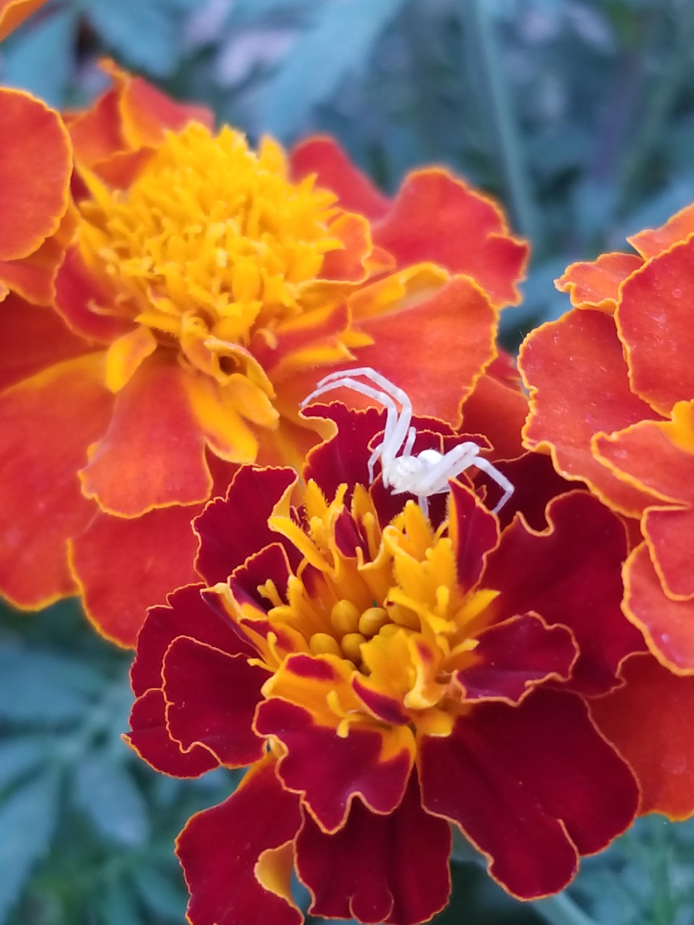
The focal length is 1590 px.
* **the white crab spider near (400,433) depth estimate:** 136 mm
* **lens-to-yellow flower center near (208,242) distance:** 157 mm
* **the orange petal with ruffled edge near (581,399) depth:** 134 mm
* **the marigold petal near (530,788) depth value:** 127 mm
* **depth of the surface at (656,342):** 134 mm
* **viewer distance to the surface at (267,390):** 156 mm
